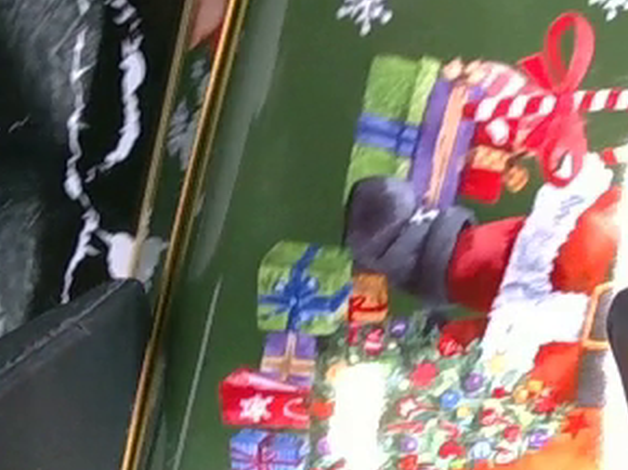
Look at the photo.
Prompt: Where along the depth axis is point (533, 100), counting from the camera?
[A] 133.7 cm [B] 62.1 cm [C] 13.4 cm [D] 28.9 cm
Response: C

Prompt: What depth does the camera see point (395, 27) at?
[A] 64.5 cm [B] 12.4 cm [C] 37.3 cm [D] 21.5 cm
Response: B

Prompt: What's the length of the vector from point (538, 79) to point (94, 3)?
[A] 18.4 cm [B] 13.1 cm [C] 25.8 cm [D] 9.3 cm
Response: D

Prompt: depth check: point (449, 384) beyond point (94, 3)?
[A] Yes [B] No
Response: B

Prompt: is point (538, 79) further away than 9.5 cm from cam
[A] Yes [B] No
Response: A

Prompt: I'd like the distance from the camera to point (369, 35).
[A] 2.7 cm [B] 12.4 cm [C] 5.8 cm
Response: B

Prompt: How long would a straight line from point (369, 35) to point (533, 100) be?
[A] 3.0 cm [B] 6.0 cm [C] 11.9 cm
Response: A

